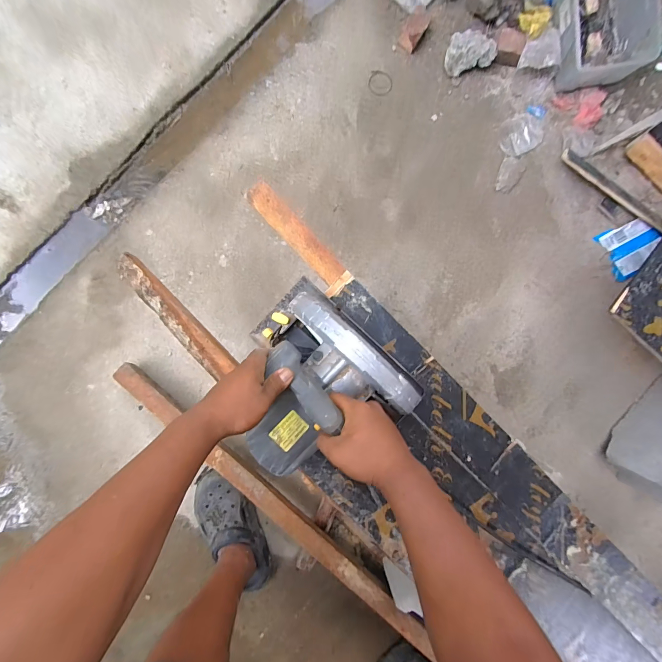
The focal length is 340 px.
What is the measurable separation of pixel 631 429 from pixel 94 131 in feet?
4.660

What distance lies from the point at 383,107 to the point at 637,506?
3.932ft

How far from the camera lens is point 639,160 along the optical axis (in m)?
0.825

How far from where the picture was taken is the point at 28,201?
0.758 m

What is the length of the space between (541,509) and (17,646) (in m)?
0.699

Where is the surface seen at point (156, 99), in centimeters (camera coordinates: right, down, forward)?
(-39.8, -52.8, 77.3)

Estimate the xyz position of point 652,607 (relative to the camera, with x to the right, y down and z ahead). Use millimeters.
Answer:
(584, 503, 616)

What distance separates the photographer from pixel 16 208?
758 mm

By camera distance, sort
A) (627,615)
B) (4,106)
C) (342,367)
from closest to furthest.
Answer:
(342,367)
(627,615)
(4,106)

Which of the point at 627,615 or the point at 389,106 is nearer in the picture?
the point at 627,615

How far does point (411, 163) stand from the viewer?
2.694 ft

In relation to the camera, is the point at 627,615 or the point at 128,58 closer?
the point at 627,615

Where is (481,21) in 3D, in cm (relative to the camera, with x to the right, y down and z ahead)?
(35.8, -73.4, 80.5)

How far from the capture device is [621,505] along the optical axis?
880 mm

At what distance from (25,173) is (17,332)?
35.5 centimetres

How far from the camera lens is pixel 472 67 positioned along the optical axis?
0.803 m

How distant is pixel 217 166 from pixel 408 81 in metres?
0.502

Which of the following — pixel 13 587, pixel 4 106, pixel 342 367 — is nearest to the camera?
pixel 13 587

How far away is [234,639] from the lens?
31.91 inches

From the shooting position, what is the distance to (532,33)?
0.768 meters

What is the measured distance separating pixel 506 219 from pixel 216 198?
704 millimetres

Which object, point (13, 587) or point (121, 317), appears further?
point (121, 317)

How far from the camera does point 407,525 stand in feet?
1.113
